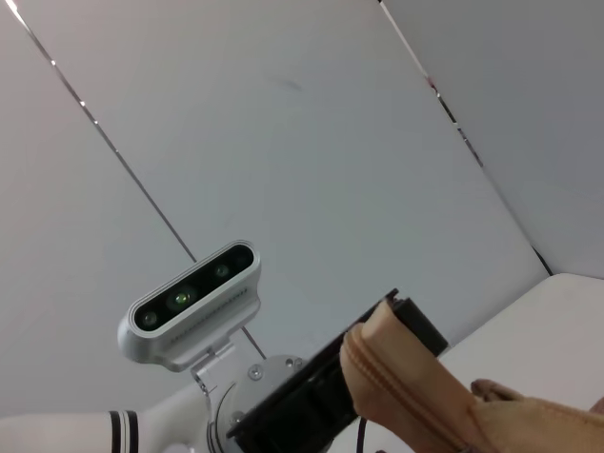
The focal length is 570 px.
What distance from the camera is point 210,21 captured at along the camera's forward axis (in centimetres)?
77.2

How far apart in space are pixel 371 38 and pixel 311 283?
35.4cm

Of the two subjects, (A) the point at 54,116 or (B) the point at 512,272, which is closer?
(A) the point at 54,116

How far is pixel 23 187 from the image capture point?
73.8 centimetres

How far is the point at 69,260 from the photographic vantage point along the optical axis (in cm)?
75.0

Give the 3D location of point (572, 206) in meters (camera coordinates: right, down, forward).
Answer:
(0.337, -0.026, 0.722)

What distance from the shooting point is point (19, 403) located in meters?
0.741

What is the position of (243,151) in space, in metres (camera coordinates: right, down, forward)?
(-0.080, -0.102, 0.786)

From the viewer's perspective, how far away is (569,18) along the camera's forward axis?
557mm

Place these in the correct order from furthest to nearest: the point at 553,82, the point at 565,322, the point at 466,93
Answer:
the point at 466,93, the point at 565,322, the point at 553,82

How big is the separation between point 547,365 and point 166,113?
55.7 cm

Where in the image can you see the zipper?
[407, 402]

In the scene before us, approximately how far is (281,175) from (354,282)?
0.603ft

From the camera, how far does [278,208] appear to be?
2.615 ft

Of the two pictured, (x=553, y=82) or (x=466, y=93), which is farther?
(x=466, y=93)

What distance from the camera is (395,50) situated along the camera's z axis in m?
0.818

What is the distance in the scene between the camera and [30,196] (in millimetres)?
740

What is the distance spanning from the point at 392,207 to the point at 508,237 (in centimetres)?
18.2
